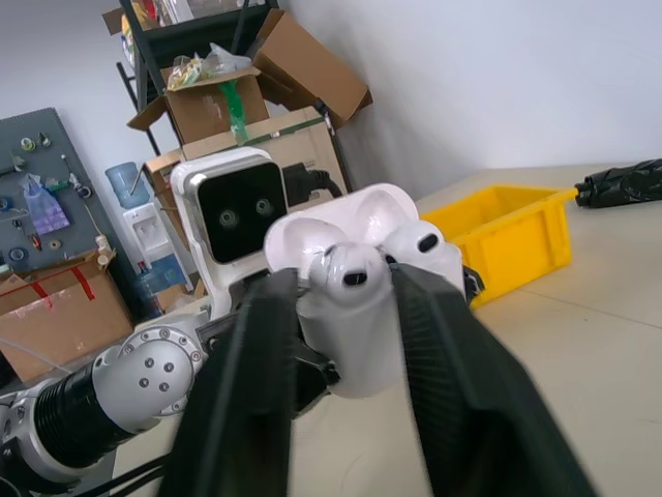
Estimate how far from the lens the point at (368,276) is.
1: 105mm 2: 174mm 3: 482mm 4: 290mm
1
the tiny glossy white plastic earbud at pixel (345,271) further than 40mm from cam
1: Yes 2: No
1
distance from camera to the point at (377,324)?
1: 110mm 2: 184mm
1
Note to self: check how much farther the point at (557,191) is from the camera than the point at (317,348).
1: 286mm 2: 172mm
1
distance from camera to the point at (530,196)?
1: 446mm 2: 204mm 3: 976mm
1
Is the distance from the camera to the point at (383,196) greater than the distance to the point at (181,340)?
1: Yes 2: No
2
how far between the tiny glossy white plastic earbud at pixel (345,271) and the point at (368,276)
6mm
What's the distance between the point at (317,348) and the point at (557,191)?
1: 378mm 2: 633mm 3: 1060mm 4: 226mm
1
